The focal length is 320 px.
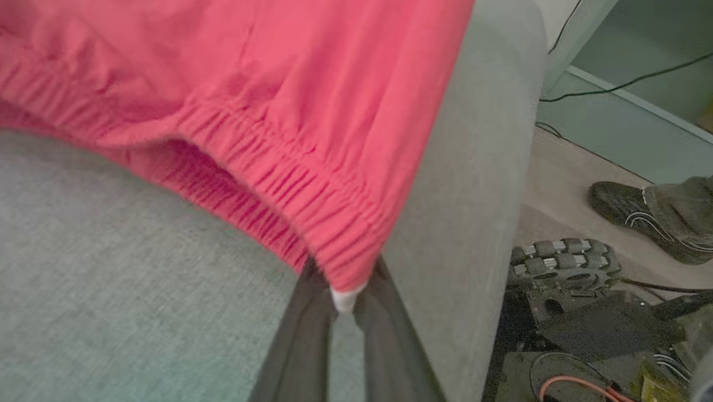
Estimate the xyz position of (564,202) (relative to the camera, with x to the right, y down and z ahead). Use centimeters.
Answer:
(56.7, 0.5, 87.5)

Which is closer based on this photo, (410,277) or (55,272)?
(55,272)

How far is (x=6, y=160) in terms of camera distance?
116mm

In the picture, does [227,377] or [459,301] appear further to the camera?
[459,301]

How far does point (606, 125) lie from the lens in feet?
3.36

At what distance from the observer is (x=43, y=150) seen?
4.81 inches

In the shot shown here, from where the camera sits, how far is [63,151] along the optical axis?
0.12 metres

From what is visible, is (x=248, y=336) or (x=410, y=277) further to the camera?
(x=410, y=277)

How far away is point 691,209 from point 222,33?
1.20 m

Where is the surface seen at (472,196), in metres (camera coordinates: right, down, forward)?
(0.067, -0.003, 0.186)

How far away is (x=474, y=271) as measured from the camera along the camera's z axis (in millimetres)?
161

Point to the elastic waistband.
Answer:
(291, 178)

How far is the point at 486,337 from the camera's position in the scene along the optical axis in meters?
0.14

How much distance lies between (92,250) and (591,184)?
1184 millimetres

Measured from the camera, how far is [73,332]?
9.5 centimetres

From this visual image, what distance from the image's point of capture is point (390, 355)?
63mm

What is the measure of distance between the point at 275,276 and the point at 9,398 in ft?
0.29

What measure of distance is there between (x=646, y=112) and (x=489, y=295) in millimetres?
1185
